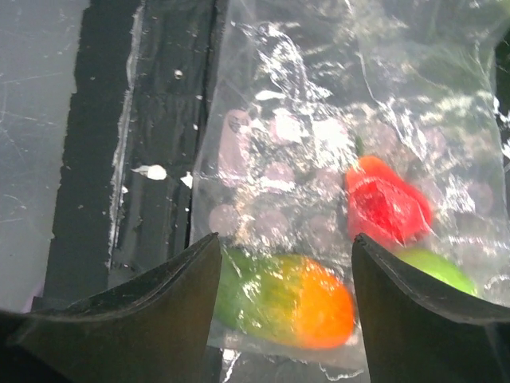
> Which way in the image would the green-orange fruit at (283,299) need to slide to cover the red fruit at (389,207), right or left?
right
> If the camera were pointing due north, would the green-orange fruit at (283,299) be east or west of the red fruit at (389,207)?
west
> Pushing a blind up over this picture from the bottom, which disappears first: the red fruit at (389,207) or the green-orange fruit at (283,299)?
the green-orange fruit
